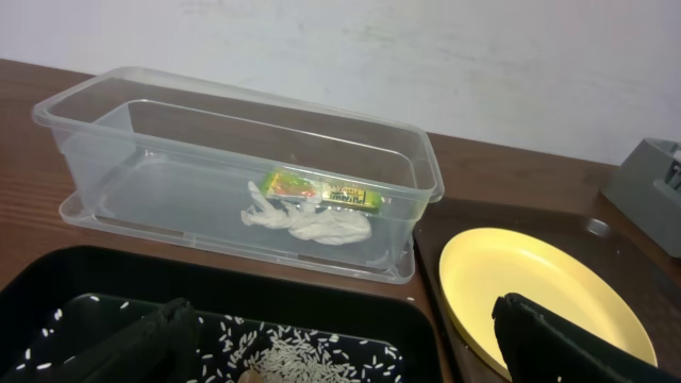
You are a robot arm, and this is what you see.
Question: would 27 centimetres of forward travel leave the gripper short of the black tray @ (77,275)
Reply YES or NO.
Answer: NO

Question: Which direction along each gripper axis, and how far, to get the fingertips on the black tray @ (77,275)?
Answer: Move the gripper 18.3 centimetres to the left, 8.3 centimetres down and 11.5 centimetres forward.

